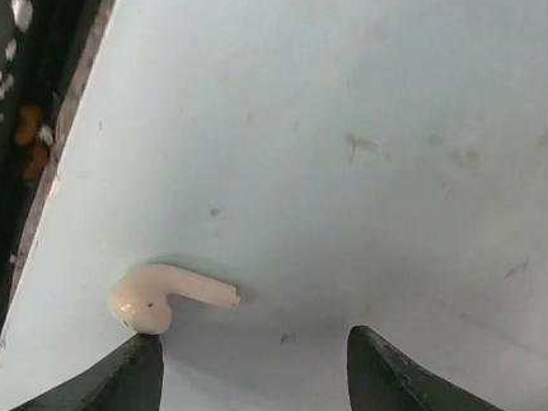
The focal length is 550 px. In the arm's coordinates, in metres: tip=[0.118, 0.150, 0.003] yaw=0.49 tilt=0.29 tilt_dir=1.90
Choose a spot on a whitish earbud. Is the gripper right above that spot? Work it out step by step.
Whitish earbud: pixel (139, 303)
Spot straight below the gripper: (250, 331)
Error right in the picture ≈ -0.029 m
Error up in the picture ≈ 0.011 m
Picture right, in the arm's axes = (cos(yaw), sin(yaw)) = (cos(0.49), sin(0.49)) = (0.882, 0.471)
Picture up, in the arm's axes = (-sin(yaw), cos(yaw)) = (-0.471, 0.882)
Move = error right · picture right + error up · picture up = -0.029 · (0.882, 0.471) + 0.011 · (-0.471, 0.882) = (-0.031, -0.004) m
Target = tip + move = (0.118, 0.150) + (-0.031, -0.004) = (0.087, 0.146) m
Length of the move = √((-0.031)² + (-0.004)²) = 0.031 m
Lined up (within 0.02 m)? 0.031 ≥ 0.02, so no
